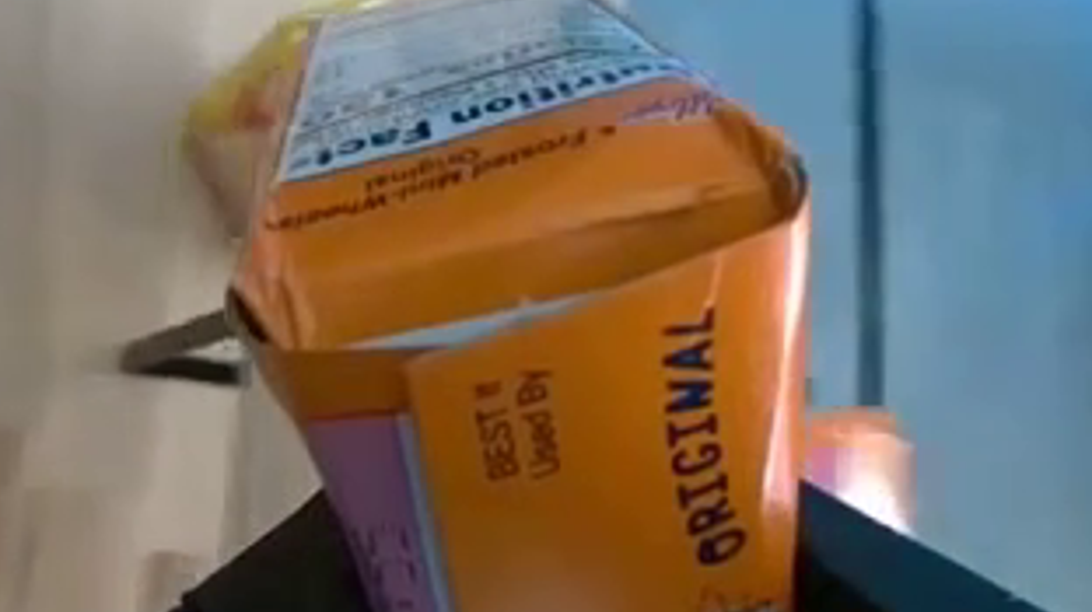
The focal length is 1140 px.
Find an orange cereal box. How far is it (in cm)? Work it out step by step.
Location: (533, 480)
Edges: (318, 461), (804, 456)
Size in pixels = √((804 - 318)² + (461 - 456)²) = 486 px
Real size ≈ 3.3 cm
Distance = focal length · real size / size in pixels = 1140 · 3.3 / 486 = 7.7 cm
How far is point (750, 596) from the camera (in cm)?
7.9
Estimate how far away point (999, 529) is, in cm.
215.4
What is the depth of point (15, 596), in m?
0.426
